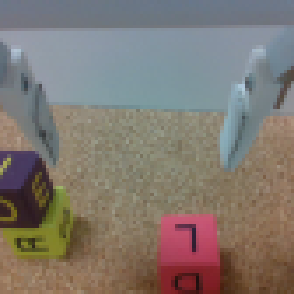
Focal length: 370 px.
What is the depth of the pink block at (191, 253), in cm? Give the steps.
Actual size ≈ 3.2 cm
Opposite edges: (159, 253), (218, 253)
Apparent size = 218 − 159 = 59 px
Depth = focal length × actual size ÷ apparent size = 370 × 3.2 ÷ 59 = 20.1 cm
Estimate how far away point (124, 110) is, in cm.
37.7
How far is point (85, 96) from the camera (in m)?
0.39
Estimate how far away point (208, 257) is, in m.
0.20
